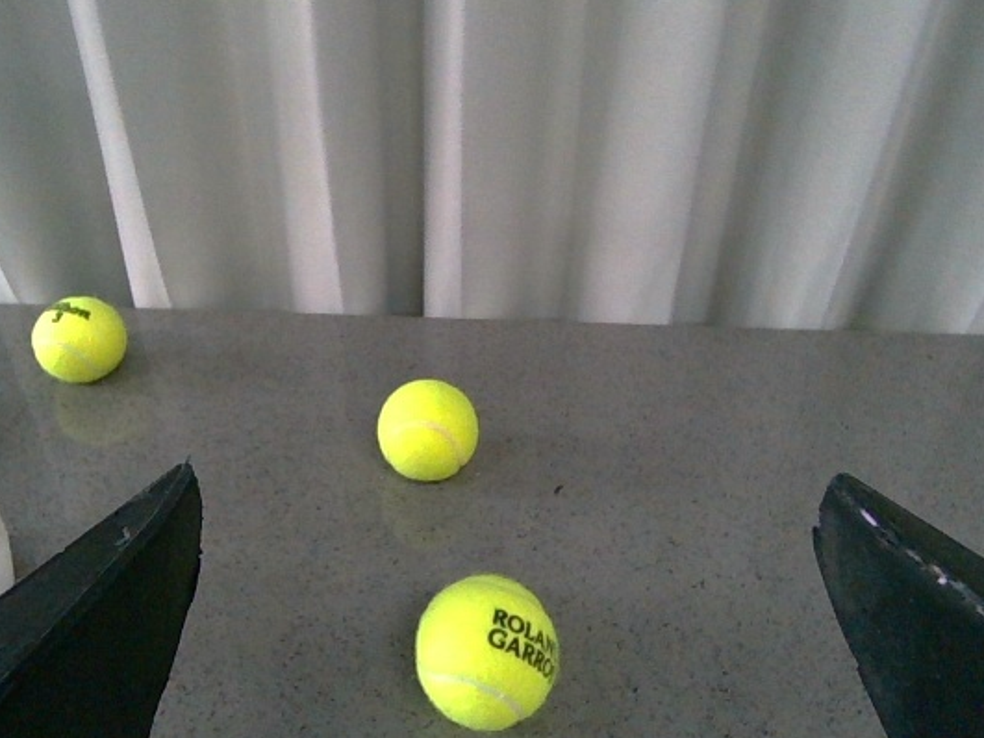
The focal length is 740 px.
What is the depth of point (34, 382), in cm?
61.3
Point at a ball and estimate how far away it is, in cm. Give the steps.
Location: (486, 644)
Edges: (416, 652), (558, 652)
Size in the image = 558 - 416 = 142 px
Real size ≈ 6.6 cm
Depth = focal length · real size / size in the image = 740 · 6.6 / 142 = 34.4 cm
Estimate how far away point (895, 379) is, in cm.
63.1
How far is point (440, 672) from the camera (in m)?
0.330
